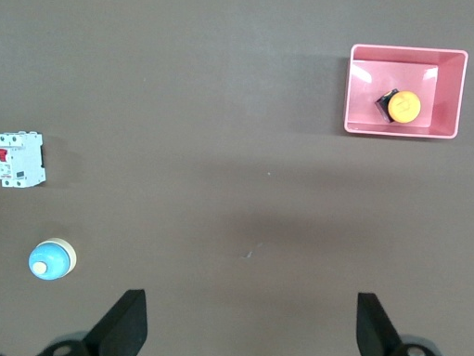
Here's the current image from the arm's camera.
move needed by the fingertips to reach the yellow cap at pixel 403,108, gripper frame
Use inches. Answer: Right: 6.6 inches / up: 4.1 inches / forward: 11.4 inches.
